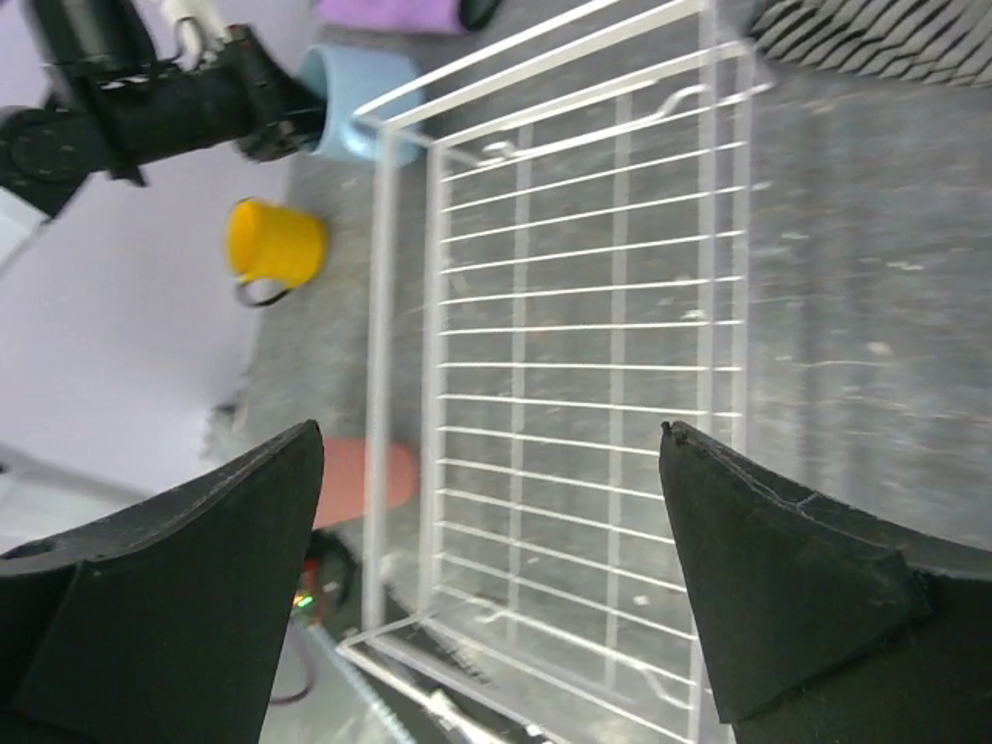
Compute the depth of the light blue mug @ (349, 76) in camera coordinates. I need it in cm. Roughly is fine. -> 50 cm
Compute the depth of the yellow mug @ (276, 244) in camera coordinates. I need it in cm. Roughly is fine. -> 67 cm
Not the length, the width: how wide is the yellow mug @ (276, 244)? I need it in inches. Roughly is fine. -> 4 in
